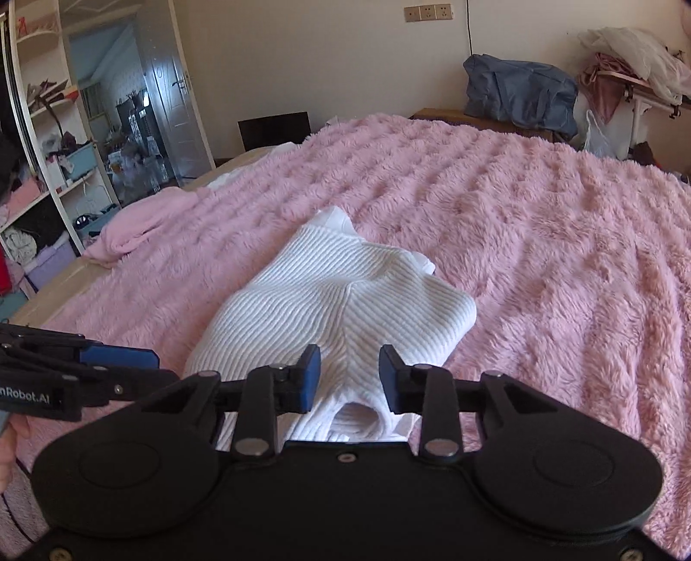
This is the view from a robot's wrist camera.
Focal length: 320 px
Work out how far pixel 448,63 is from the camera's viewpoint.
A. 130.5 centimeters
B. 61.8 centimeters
A
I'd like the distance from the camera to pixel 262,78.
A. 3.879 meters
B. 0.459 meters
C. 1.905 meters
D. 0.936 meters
C
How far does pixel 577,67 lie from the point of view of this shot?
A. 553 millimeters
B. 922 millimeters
B
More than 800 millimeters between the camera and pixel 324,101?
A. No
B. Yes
B
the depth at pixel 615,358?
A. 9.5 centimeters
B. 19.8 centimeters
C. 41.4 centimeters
B
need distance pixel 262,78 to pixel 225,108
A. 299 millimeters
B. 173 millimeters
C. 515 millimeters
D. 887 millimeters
C
